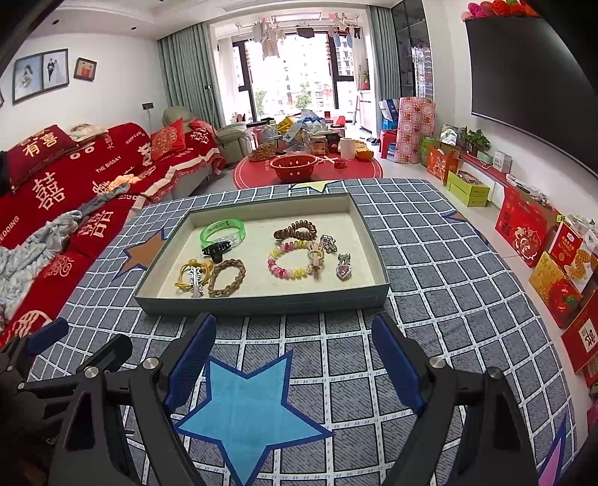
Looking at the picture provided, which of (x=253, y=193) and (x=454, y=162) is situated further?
(x=454, y=162)

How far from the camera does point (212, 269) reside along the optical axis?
30.1 cm

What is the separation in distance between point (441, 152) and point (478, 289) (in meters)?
2.149

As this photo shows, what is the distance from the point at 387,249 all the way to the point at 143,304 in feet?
1.072

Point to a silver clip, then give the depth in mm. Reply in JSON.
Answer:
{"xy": [193, 277], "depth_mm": 276}

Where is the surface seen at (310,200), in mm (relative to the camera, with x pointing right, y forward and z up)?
(29, 377, 92)

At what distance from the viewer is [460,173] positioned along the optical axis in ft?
4.994

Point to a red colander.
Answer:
(293,166)

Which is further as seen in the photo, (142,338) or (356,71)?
(356,71)

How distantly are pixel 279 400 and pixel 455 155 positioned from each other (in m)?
2.363

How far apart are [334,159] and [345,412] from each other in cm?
107.2

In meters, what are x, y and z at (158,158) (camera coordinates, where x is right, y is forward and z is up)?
(-1.298, 1.802, 0.938)

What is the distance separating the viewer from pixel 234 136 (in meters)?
2.233

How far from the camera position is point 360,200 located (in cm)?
41.6

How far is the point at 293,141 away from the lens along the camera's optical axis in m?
1.172

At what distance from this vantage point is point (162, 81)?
227.1 centimetres

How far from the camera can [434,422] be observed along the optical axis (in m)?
0.042

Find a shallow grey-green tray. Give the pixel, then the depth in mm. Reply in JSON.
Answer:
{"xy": [262, 305], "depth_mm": 222}

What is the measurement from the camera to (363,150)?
101.3cm

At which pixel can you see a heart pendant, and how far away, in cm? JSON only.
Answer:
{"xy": [344, 268], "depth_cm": 26.7}

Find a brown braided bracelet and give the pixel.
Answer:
(227, 277)

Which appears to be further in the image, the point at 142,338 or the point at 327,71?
the point at 327,71

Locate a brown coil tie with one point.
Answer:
(295,231)
